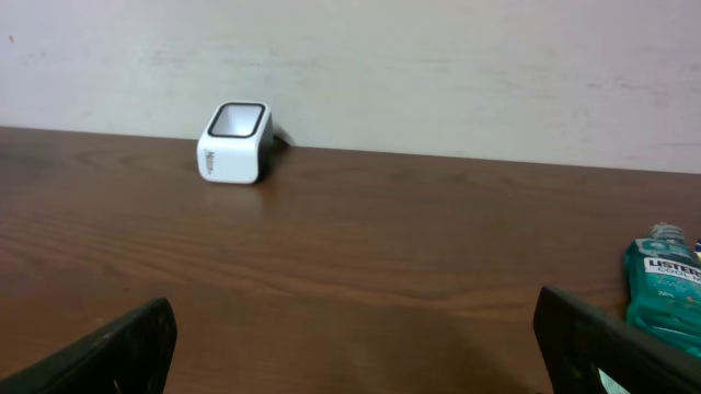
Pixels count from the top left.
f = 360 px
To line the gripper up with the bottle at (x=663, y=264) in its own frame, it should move 29 centimetres right and 12 centimetres down.
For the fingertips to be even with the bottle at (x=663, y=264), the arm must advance 20 centimetres.
